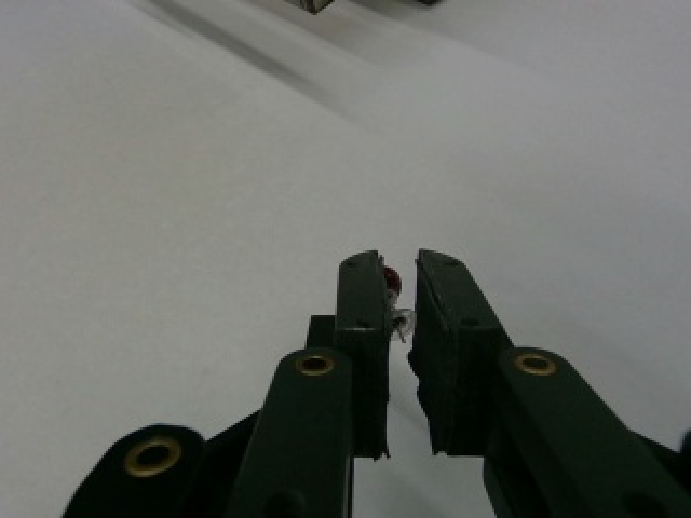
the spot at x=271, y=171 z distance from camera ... 18.9 cm.
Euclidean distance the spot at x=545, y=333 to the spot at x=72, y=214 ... 18.0 cm.
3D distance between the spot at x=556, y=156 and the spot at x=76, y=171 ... 19.7 cm.
